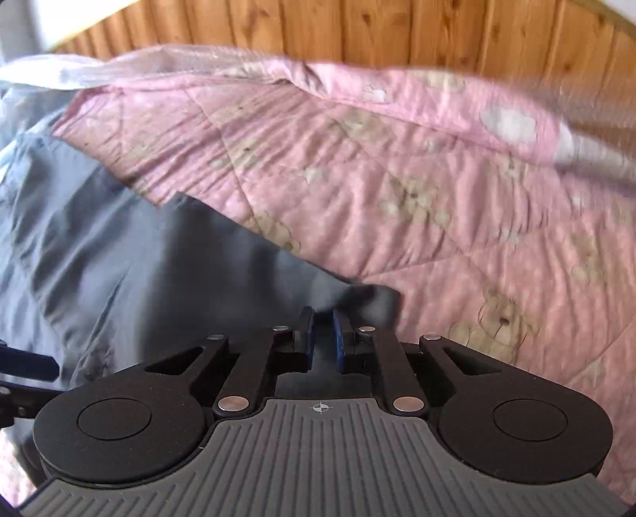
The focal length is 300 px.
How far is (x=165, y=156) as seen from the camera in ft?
0.860

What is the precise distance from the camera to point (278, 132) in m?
0.267

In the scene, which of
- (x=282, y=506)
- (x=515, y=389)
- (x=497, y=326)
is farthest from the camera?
(x=497, y=326)

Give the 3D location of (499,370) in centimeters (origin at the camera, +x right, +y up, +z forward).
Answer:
(4.9, -2.9, 6.8)

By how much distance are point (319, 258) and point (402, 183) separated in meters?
0.097

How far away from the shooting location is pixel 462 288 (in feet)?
0.529

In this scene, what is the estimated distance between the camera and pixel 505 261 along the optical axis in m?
0.171

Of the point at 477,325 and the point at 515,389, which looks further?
the point at 477,325

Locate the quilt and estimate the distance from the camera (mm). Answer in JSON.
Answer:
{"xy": [457, 223], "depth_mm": 192}

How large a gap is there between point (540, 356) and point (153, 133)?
430mm

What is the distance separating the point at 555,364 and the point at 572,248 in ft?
0.352

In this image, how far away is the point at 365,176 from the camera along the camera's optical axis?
0.223 meters

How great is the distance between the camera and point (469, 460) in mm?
42

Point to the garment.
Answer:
(130, 269)

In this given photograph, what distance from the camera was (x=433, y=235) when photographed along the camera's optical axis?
0.186m

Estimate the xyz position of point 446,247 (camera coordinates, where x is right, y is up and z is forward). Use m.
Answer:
(0.079, 0.012, 0.180)

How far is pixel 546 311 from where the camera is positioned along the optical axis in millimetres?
147

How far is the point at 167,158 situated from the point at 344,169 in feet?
0.597

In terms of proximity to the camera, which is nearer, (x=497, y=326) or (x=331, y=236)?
(x=497, y=326)
